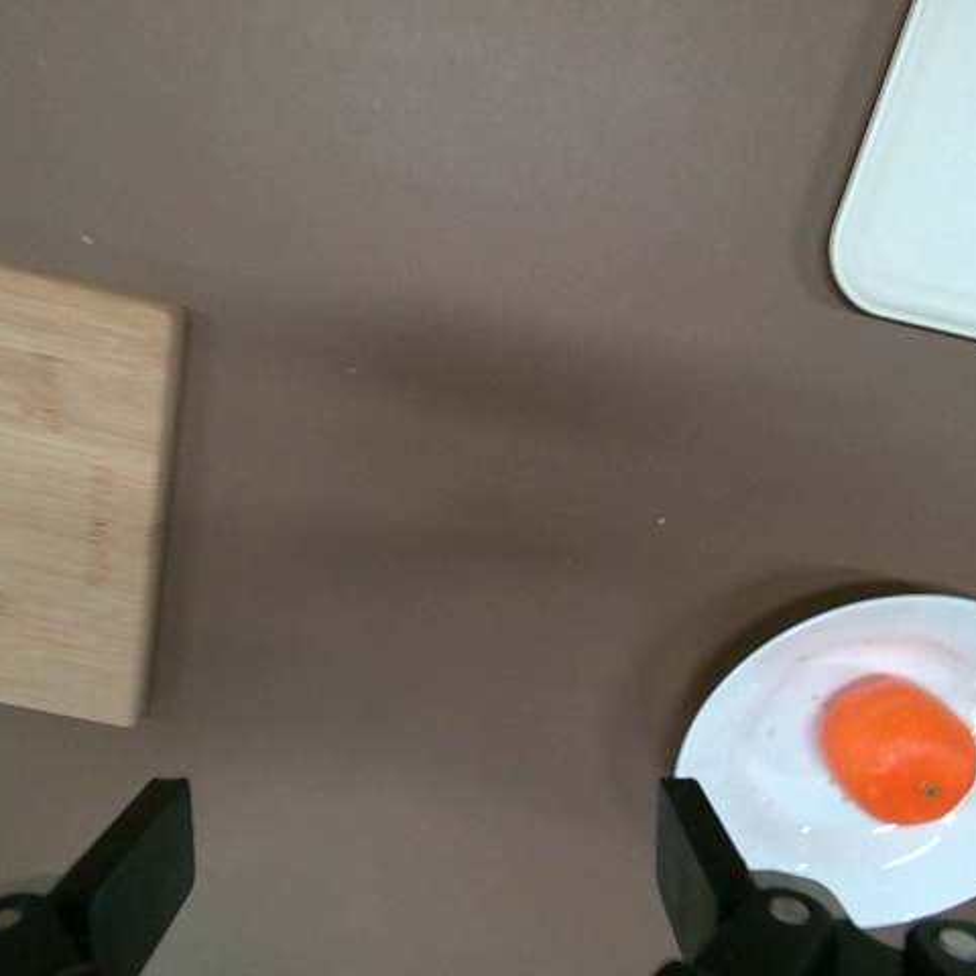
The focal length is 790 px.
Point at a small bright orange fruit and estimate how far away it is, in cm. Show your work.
Location: (901, 753)
Endpoints: (849, 796), (941, 704)
Apparent size = sqrt((941 - 849)^2 + (796 - 704)^2) = 130 px
Real size ≈ 6.4 cm
Distance = focal length * real size / apparent size = 790 * 6.4 / 130 = 38.9 cm
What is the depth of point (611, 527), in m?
0.411
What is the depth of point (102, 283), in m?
0.367
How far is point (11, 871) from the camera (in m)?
0.495
